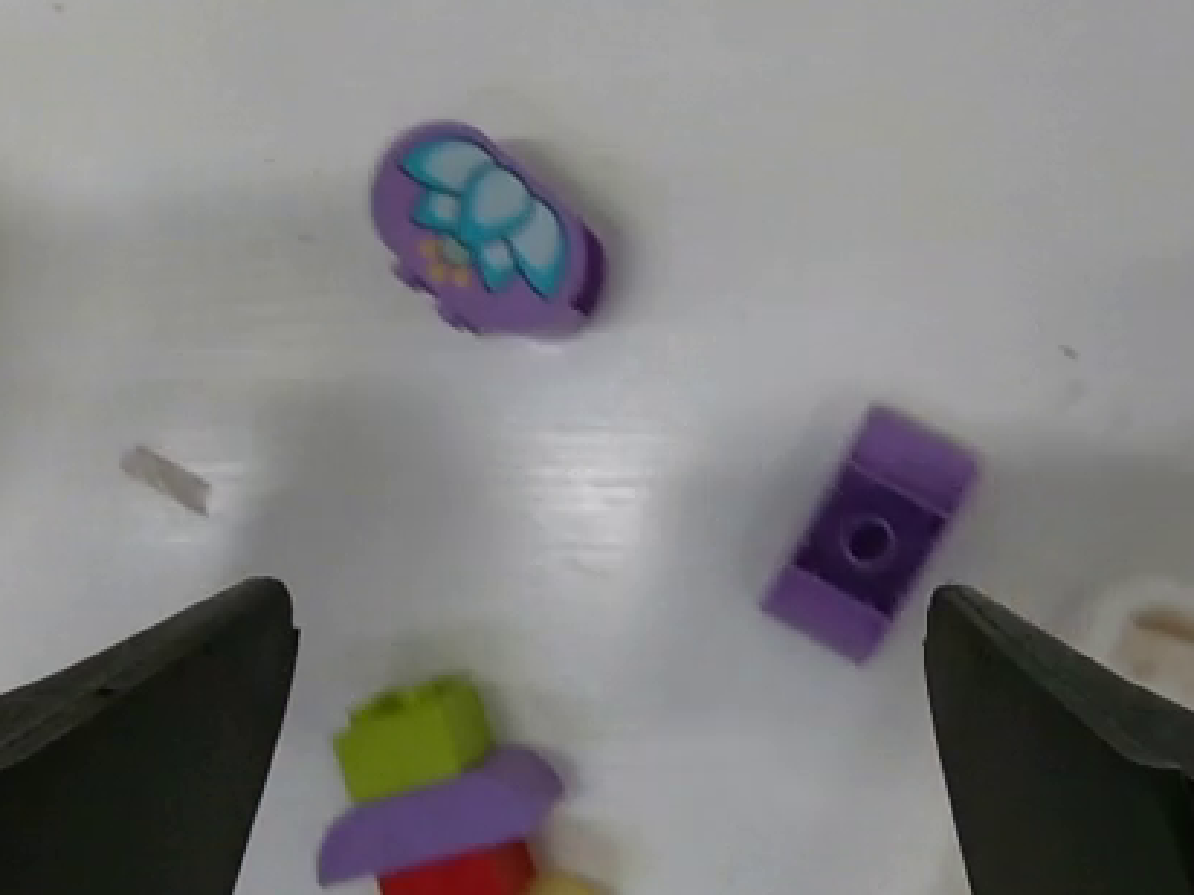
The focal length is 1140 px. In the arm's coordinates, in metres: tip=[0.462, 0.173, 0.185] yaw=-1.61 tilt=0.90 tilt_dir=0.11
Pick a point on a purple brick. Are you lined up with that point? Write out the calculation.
Purple brick: at (870, 534)
Spot straight below the gripper: (737, 541)
Error right in the picture ≈ 0.036 m
Error up in the picture ≈ 0.003 m
Picture right, in the arm's axes = (cos(yaw), sin(yaw)) = (cos(-1.61), sin(-1.61)) = (-0.039, -0.999)
Picture up, in the arm's axes = (-sin(yaw), cos(yaw)) = (0.999, -0.039)
Move = error right * picture right + error up * picture up = 0.036 * (-0.039, -0.999) + 0.003 * (0.999, -0.039) = (0.002, -0.036) m
New position = tip + move = (0.462, 0.173) + (0.002, -0.036) = (0.464, 0.137) m
Distance to move = sqrt(0.002^2 + (-0.036)^2) = 0.036 m
Lined up (within 0.02 m)? 0.036 >= 0.02, so no
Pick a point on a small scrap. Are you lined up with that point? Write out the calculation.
Small scrap: at (166, 476)
Spot straight below the gripper: (737, 541)
Error right in the picture ≈ -0.170 m
Error up in the picture ≈ 0.016 m
Picture right, in the arm's axes = (cos(yaw), sin(yaw)) = (cos(-1.61), sin(-1.61)) = (-0.039, -0.999)
Picture up, in the arm's axes = (-sin(yaw), cos(yaw)) = (0.999, -0.039)
Move = error right * picture right + error up * picture up = -0.170 * (-0.039, -0.999) + 0.016 * (0.999, -0.039) = (0.023, 0.169) m
New position = tip + move = (0.462, 0.173) + (0.023, 0.169) = (0.485, 0.342) m
Distance to move = sqrt(0.023^2 + 0.169^2) = 0.171 m
Lined up (within 0.02 m)? 0.171 >= 0.02, so no
